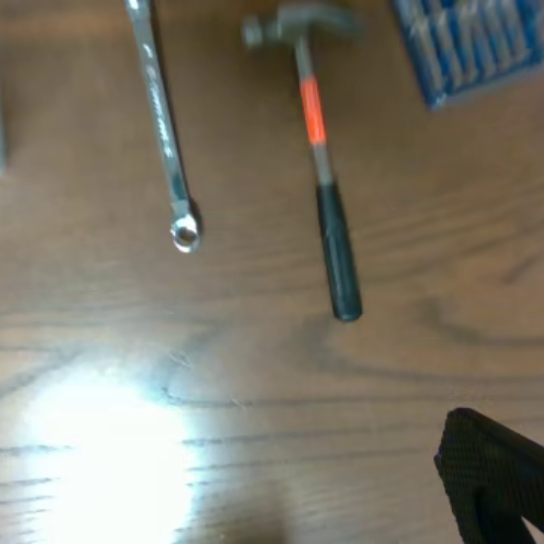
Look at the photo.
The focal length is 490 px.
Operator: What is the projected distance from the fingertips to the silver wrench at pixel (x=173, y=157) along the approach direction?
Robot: 8.6 inches
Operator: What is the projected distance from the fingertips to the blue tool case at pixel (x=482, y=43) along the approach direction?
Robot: 9.2 inches
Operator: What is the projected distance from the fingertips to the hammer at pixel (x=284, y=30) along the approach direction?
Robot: 9.1 inches
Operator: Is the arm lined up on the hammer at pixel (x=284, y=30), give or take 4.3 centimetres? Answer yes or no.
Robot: no
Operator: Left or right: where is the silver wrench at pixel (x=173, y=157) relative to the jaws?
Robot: left
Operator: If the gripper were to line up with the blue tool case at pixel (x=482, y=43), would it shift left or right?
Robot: right
